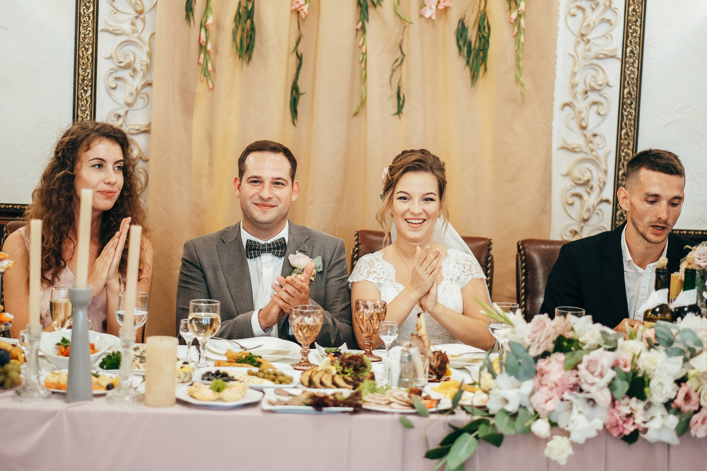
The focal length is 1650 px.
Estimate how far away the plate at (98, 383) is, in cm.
380.2
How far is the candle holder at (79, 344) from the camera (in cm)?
368.1
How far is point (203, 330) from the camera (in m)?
4.115
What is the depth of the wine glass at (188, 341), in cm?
421.8
